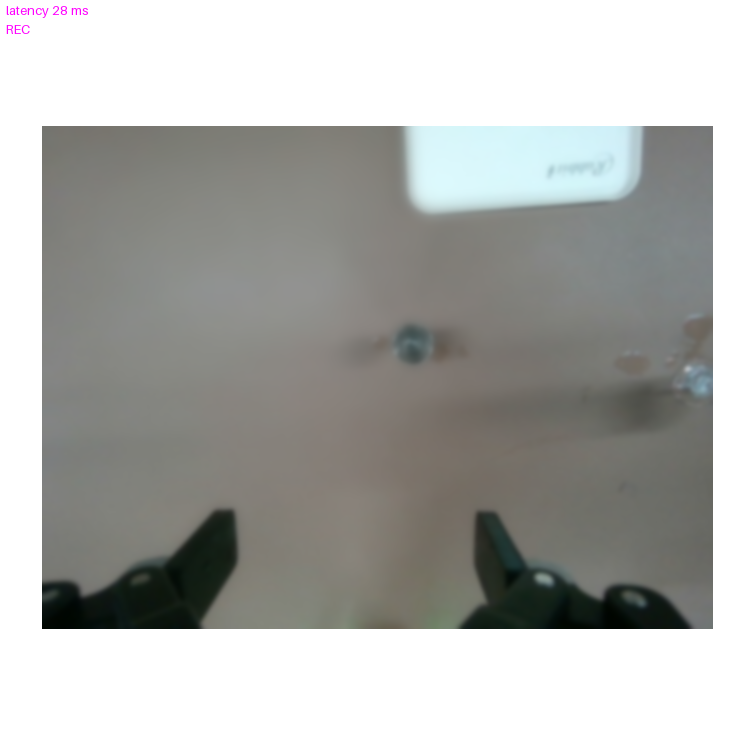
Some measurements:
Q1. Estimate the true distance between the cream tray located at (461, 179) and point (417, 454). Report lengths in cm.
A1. 40.0 centimetres

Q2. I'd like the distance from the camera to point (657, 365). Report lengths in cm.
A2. 59.0 centimetres

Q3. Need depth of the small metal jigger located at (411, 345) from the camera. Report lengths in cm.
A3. 59.3 centimetres

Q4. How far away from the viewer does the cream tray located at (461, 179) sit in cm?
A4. 55.3 centimetres

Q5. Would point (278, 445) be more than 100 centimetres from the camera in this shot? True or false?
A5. false

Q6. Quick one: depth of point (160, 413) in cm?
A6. 63.1 centimetres

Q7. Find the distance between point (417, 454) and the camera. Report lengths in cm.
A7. 62.8 centimetres

